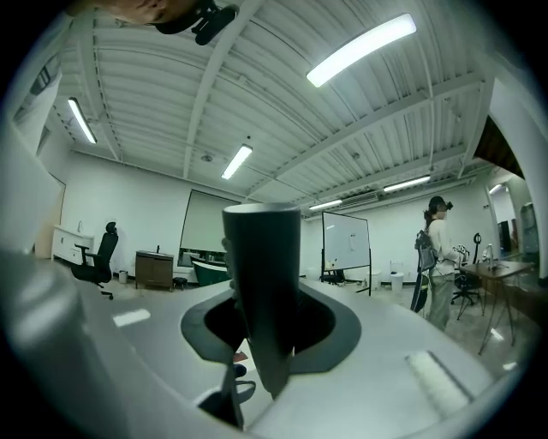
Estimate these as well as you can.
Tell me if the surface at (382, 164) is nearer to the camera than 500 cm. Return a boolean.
True
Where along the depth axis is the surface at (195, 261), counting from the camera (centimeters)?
312.8 cm from the camera.
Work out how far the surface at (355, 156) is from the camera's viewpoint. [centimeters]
Estimated at 221.7 cm.
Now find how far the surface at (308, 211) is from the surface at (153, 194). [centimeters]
Close to 542.7 cm.
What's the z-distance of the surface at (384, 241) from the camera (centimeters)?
About 335.9 cm from the camera.
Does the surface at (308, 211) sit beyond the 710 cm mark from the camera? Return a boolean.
False
